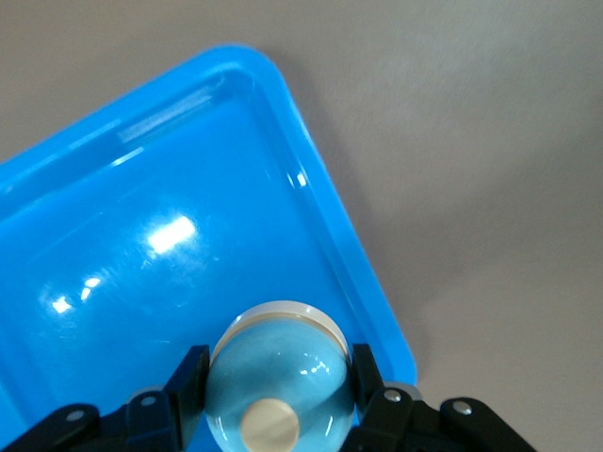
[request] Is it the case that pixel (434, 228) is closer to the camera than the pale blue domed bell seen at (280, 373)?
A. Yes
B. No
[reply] B
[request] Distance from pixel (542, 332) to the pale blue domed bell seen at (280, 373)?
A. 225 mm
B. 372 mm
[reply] A
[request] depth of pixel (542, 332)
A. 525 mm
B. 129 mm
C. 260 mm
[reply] C
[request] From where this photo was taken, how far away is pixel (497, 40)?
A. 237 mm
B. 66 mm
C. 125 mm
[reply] A
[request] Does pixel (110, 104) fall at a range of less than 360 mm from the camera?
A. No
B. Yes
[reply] B
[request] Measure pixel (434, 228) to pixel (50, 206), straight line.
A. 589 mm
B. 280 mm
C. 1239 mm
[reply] B
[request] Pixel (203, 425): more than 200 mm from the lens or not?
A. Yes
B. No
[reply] A
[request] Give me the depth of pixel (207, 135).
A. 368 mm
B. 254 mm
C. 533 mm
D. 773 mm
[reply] B
